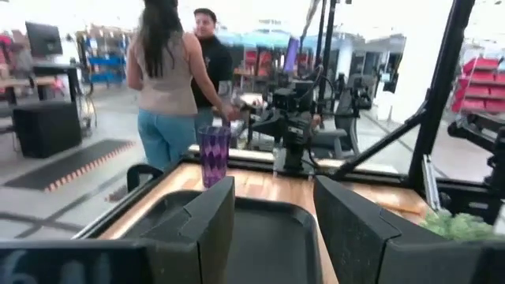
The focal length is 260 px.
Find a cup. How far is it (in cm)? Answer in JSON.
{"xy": [215, 135], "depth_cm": 65.0}
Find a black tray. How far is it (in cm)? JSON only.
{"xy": [274, 251], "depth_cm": 47.6}
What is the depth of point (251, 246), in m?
0.49
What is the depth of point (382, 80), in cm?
502.1
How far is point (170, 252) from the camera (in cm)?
4.2
